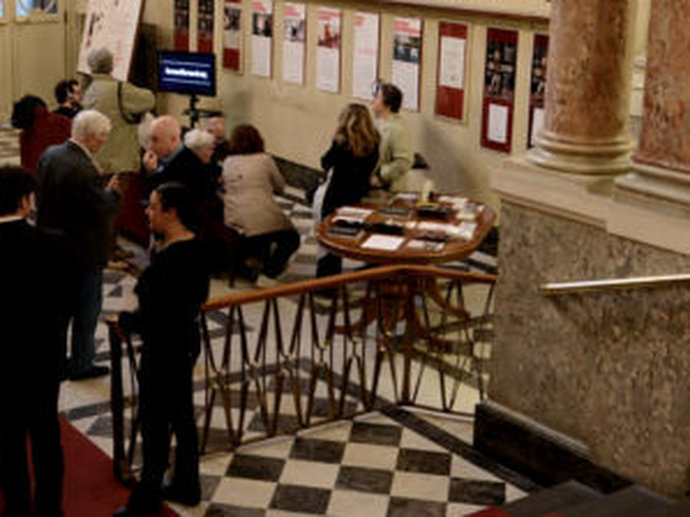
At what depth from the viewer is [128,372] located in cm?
743

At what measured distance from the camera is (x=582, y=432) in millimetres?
5676

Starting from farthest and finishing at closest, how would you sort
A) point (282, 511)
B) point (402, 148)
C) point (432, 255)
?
point (402, 148) → point (432, 255) → point (282, 511)

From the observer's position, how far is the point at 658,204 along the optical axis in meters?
5.09

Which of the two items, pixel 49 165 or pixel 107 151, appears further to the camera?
pixel 107 151

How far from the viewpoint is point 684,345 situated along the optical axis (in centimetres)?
509

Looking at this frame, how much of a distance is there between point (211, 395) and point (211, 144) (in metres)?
2.42

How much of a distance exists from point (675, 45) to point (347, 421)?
287 cm

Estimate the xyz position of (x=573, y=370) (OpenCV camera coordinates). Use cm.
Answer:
(99, 49, 565)

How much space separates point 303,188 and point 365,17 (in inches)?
73.9

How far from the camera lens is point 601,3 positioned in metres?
5.49

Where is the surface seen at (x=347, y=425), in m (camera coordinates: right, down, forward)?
(0.00, 0.90, 6.83)

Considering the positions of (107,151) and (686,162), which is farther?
(107,151)

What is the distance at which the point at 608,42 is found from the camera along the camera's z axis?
5528mm

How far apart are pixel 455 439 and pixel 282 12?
6.40 metres

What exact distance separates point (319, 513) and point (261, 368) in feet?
2.98

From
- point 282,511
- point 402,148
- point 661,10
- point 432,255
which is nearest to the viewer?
point 661,10

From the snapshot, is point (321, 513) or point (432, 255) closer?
point (321, 513)

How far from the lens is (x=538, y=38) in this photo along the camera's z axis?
30.7ft

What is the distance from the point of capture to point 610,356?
5437mm

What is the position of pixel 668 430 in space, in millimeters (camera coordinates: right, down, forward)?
(1279, 683, 5214)

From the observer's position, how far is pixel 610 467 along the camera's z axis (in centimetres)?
553

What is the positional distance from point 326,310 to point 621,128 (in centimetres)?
342
